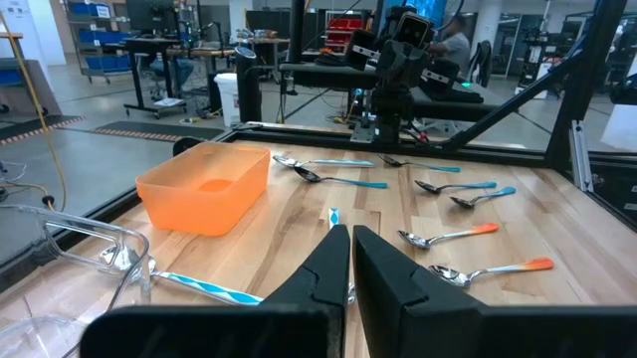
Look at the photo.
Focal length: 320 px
To touch the spoon seen at column 461, row 278, the robot must shift its gripper 5 inches right, 6 inches down and 7 inches forward.
In the wrist camera image, pointing straight at the light-blue patterned handle seen at column 235, row 297 requires the gripper to move down.
Moving straight along its axis, the tool tip reaches the level of the light-blue patterned handle seen at column 235, row 297 after 6 inches.
In this image, the light-blue patterned handle seen at column 235, row 297 sits on the gripper's left.
